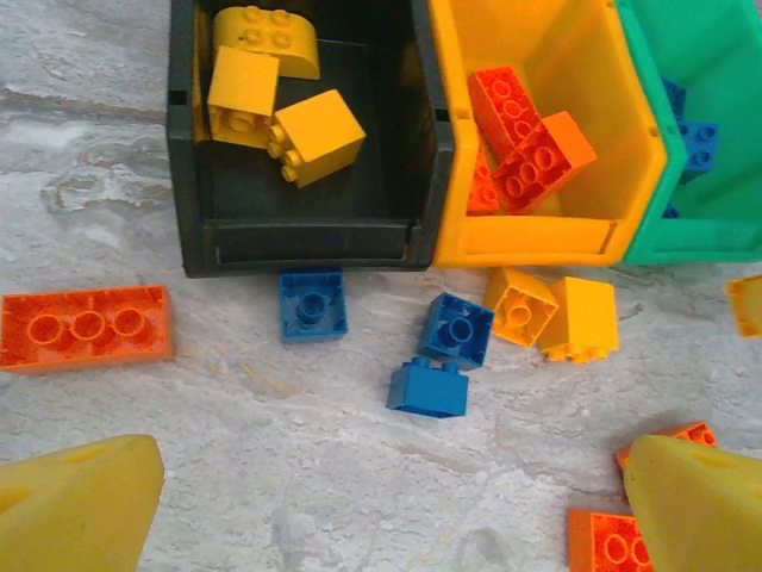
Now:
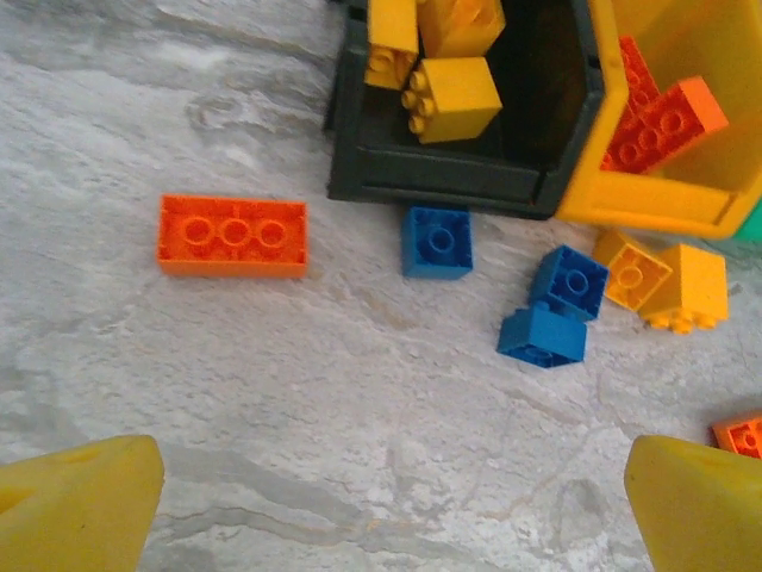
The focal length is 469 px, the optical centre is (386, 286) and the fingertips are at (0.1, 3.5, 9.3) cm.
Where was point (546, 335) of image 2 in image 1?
[424, 394]
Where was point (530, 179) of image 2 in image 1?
[398, 233]
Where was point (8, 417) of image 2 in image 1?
out of view
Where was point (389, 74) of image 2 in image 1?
[251, 131]
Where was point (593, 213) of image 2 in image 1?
[470, 259]
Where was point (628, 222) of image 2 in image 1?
[510, 261]
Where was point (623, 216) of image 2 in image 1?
[502, 257]
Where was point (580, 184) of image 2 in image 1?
[449, 234]
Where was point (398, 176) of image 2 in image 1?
[255, 248]
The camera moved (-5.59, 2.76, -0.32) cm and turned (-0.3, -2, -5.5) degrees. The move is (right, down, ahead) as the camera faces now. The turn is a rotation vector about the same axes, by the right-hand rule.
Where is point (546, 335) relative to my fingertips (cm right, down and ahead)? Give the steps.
In image 1: (424, 394)
Lens distortion: small
Corrected for the turn = (424, 394) rotated by (0.3, 2, 5.5) degrees = (430, 396)
Parallax in x = 430 - 546 = -116 px
Pixels from centre = 430 - 386 = 44 px
Depth = (focal length × move right - pixels from centre × move ahead) / parallax = (469 × (-5.59) - 44 × (-0.32)) / (-116) = (-2621.71 - (-14.08)) / (-116) = -2607.63 / (-116) = 22.5 cm
Right of the camera = (x - centre x) × depth / focal length = (546 - 386) × 22.5 / 469 = 7.7 cm
Down from the camera = (y - centre y) × depth / focal length = (335 - 286) × 22.5 / 469 = 2.4 cm
From the fingertips = (right, down, depth) - fingertips = (7.7, 2.4, 22.5) - (0.1, 3.5, 9.3) = (7.6, -1.1, 13.2) cm
Would closing now pinch that exact spot? no
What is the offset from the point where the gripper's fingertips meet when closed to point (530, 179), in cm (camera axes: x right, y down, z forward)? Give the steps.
In image 1: (398, 233)
Lens distortion: small
Corrected for the turn = (398, 233) rotated by (0.3, 2, 5.5) degrees = (420, 233)
Parallax in x = 420 - 530 = -110 px
Pixels from centre = 420 - 386 = 34 px
Depth = (focal length × move right - pixels from centre × move ahead) / parallax = (469 × (-5.59) - 34 × (-0.32)) / (-110) = (-2621.71 - (-10.88)) / (-110) = -2610.83 / (-110) = 23.7 cm
Right of the camera = (x - centre x) × depth / focal length = (530 - 386) × 23.7 / 469 = 7.3 cm
Down from the camera = (y - centre y) × depth / focal length = (179 - 286) × 23.7 / 469 = -5.4 cm
From the fingertips = (right, down, depth) - fingertips = (7.3, -5.4, 23.7) - (0.1, 3.5, 9.3) = (7.2, -8.9, 14.4) cm
Would closing now pinch that exact spot? no
